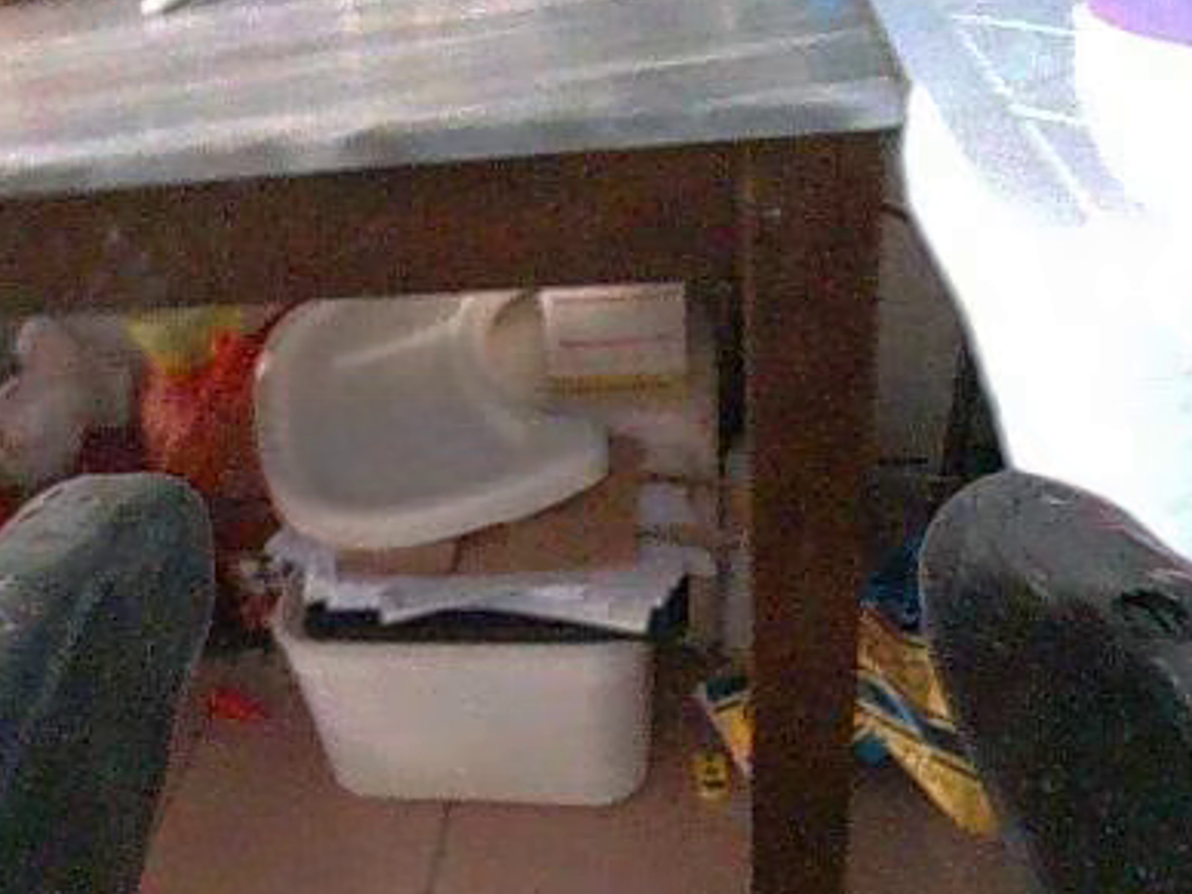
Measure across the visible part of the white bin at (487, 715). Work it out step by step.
Real size ≈ 29.8 cm
Edges: (306, 695), (645, 734)
Apparent size = sqrt((645 - 306)^2 + (734 - 695)^2) = 341 px
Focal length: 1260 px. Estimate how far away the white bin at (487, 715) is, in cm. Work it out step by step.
Depth = focal length * real size / apparent size = 1260 * 29.8 / 341 = 110.1 cm
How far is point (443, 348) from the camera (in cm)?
127.4
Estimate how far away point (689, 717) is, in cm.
118.6
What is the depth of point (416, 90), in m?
0.599
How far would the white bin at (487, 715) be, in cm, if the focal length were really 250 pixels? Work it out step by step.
Depth = focal length * real size / apparent size = 250 * 29.8 / 341 = 21.8 cm
